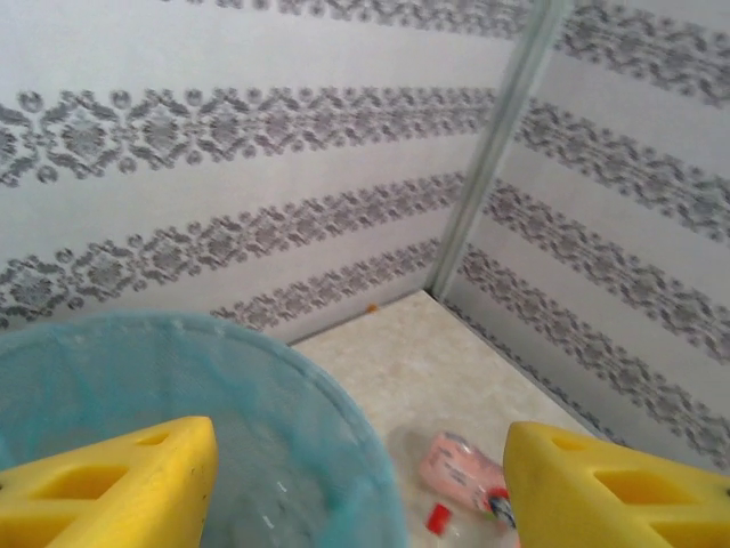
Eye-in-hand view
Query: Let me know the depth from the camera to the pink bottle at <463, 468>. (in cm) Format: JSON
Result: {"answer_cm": 50.5}
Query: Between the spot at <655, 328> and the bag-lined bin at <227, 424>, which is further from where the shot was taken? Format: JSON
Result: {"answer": "spot at <655, 328>"}
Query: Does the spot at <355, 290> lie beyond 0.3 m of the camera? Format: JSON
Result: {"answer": true}
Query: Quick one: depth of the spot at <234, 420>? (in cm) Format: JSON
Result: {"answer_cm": 34.4}
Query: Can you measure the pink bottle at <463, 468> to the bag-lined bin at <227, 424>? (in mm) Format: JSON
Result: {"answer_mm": 290}
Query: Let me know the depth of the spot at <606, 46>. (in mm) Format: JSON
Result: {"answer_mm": 576}
